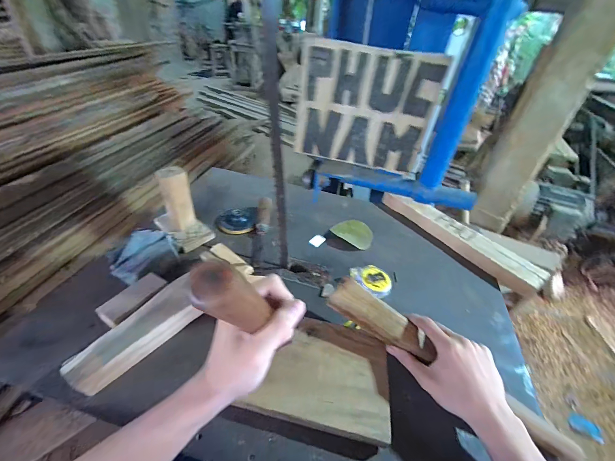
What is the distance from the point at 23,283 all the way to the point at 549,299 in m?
2.451

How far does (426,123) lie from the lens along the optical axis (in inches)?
14.19

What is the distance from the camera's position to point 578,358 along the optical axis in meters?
1.337

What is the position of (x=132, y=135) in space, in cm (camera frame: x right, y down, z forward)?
(-91.3, -49.6, 144.4)

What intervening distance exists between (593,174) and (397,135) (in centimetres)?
160.9

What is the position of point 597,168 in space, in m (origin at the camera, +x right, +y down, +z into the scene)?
(1.446, -0.308, 1.375)

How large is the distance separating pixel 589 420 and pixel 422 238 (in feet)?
4.023

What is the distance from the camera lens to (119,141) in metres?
1.398

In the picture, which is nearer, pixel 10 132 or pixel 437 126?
pixel 437 126

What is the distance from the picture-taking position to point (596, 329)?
143.6cm

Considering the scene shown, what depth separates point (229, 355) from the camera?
0.817ft

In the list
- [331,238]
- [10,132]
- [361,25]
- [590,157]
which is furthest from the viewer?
[590,157]

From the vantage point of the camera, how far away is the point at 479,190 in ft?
4.079

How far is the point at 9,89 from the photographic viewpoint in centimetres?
125.9

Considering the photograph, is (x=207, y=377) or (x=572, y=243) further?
(x=572, y=243)

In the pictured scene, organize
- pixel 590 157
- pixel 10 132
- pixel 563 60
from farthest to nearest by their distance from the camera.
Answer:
1. pixel 590 157
2. pixel 10 132
3. pixel 563 60

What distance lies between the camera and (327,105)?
38.0 cm

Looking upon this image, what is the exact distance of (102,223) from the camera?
50.87 inches

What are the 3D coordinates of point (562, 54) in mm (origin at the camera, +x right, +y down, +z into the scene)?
(758, -522, 820)

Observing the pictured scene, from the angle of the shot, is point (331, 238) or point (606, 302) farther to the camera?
point (606, 302)

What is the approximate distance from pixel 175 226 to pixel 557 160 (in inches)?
66.49

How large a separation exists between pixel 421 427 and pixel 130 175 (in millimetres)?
1586

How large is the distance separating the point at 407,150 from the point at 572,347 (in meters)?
1.681
